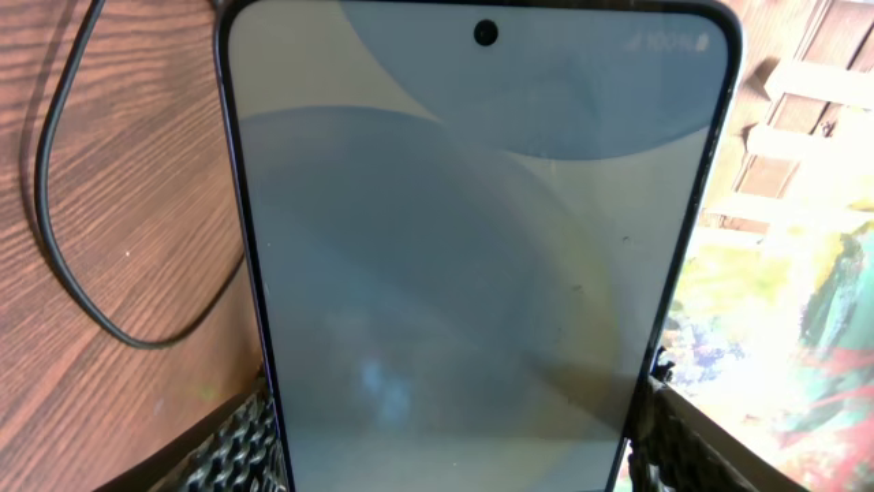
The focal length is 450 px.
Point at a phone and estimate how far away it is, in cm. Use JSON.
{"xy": [474, 137], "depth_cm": 7.0}
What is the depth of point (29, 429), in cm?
21.5
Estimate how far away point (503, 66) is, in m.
0.066
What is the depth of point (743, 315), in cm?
105.6
